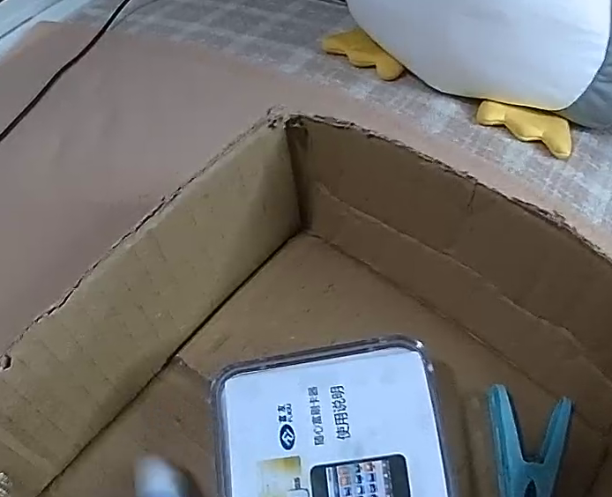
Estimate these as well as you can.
Operator: Say whether the cardboard box at x=115, y=276 is located less than 24 cm from the camera that shot this. Write 1 for yes and 0 for no.
Robot: 1
Operator: Say whether the spot at x=175, y=323 is located less than 50 cm from the camera that shot this. Write 1 for yes and 0 for no.
Robot: 1
Operator: Say whether the white cap at x=160, y=481 is located less than 20 cm from the camera that shot this. Write 1 for yes and 0 for no.
Robot: 1
Operator: Say whether the blue clothespin at x=526, y=465 is located less than 10 cm from the camera that shot this. Write 1 for yes and 0 for no.
Robot: 0
